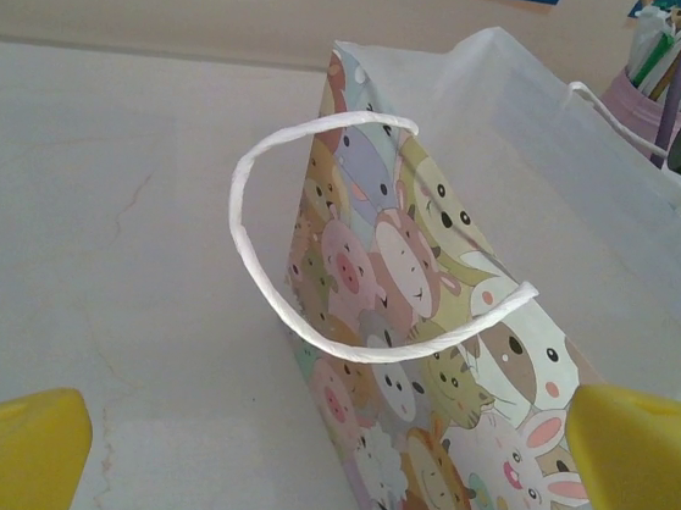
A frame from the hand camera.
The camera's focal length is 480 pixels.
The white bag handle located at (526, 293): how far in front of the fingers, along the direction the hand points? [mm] 57
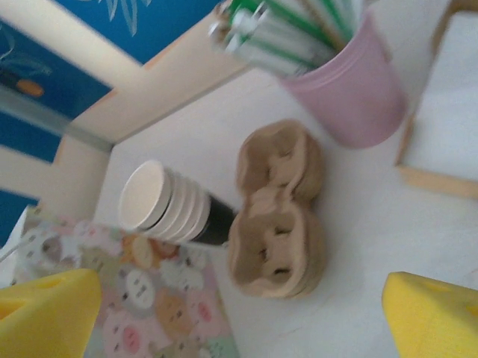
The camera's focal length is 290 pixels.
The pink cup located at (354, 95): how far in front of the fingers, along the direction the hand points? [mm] 241
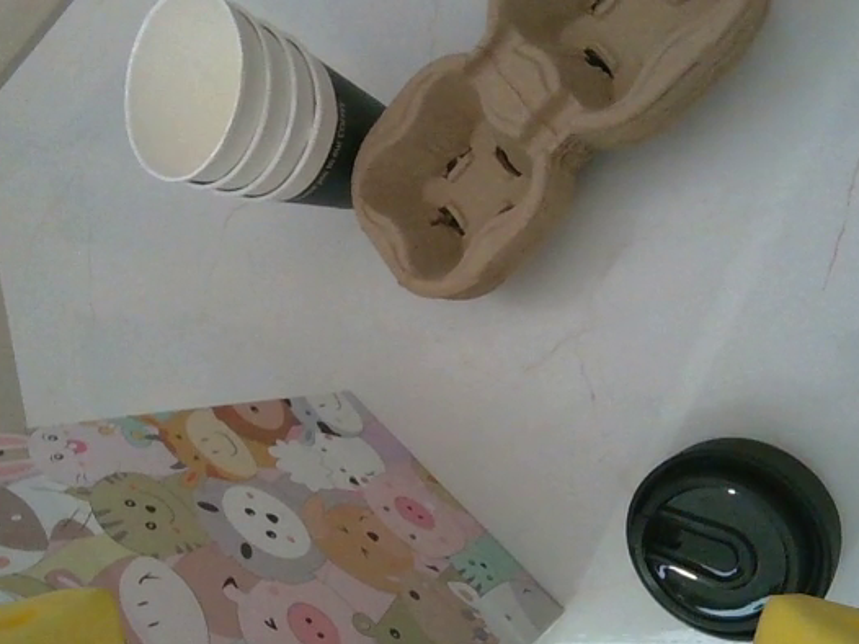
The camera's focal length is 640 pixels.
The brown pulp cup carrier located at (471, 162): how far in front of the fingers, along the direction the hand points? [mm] 304
